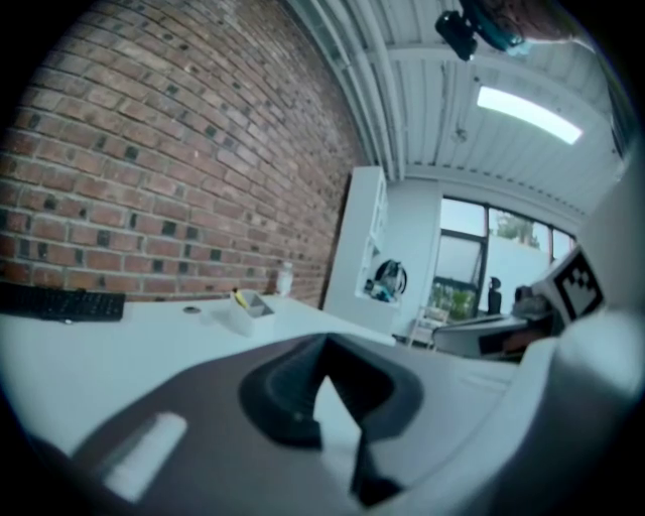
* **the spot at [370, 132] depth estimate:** 135.1 cm
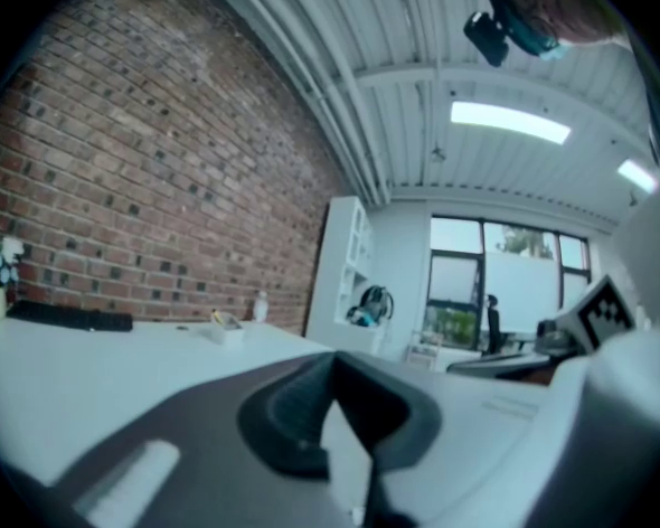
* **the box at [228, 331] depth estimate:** 50.2 cm
